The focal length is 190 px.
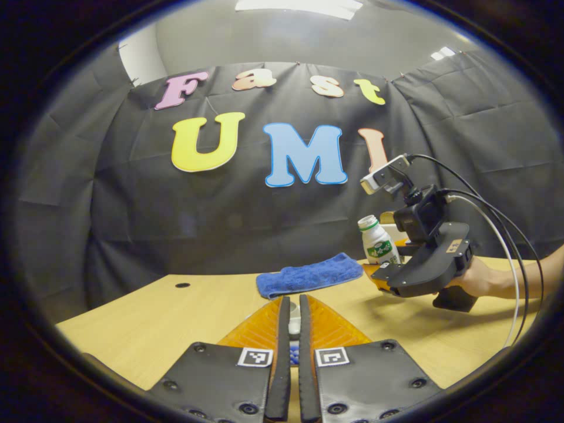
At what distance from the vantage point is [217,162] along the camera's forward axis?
0.705 m

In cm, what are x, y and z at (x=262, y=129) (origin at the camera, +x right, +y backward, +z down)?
(-8.9, -74.1, -39.6)

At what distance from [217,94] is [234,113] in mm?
207

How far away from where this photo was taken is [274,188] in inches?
29.05

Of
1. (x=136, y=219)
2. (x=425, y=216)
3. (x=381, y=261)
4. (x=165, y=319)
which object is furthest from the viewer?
(x=136, y=219)

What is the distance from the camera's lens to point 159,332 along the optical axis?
24.5 cm

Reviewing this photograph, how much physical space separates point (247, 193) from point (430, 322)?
2.380ft

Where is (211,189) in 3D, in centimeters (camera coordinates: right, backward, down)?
(-27.7, -70.2, -9.7)

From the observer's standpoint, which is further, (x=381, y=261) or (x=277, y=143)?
(x=277, y=143)

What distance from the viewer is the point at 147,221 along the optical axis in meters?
0.655

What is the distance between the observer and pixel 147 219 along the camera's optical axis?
654 millimetres

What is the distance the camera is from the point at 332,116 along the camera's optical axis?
31.24 inches

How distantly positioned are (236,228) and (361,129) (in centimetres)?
78.7

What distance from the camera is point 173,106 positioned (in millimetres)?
702

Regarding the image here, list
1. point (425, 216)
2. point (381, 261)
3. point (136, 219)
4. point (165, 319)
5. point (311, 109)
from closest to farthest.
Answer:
1. point (425, 216)
2. point (381, 261)
3. point (165, 319)
4. point (136, 219)
5. point (311, 109)

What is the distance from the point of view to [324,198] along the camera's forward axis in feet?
2.517

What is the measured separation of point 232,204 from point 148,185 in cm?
39.5

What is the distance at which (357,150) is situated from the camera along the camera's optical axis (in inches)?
31.53

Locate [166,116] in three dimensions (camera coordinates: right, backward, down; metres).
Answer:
(-0.578, -0.688, -0.532)

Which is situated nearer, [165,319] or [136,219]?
[165,319]

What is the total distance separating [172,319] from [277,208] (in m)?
0.570

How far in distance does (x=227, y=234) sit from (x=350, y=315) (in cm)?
54.8

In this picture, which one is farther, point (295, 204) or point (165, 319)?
point (295, 204)
